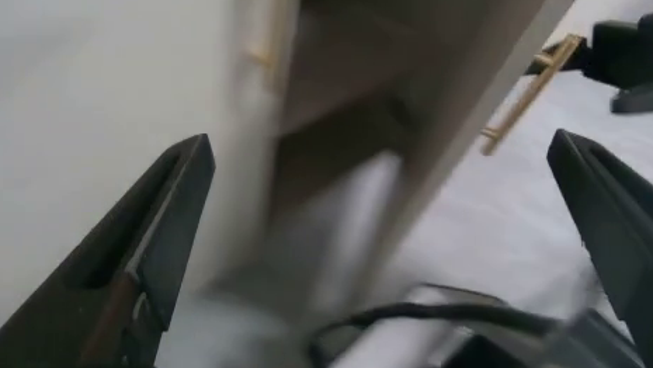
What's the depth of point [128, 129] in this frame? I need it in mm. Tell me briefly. The distance from the camera to point [128, 129] is 361 mm.
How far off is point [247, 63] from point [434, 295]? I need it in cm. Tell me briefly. A straight line from point [434, 295] to point [247, 63] would be 48.9 cm long.
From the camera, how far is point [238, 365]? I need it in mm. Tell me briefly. From where the picture was taken, point [238, 365] is about 814 mm away.
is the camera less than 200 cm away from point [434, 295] Yep
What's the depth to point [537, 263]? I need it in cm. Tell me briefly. Seen from the camera, point [537, 263] lies at a depth of 102.9 cm.
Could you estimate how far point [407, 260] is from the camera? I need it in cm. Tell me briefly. Point [407, 260] has a depth from the camera of 97.6 cm.
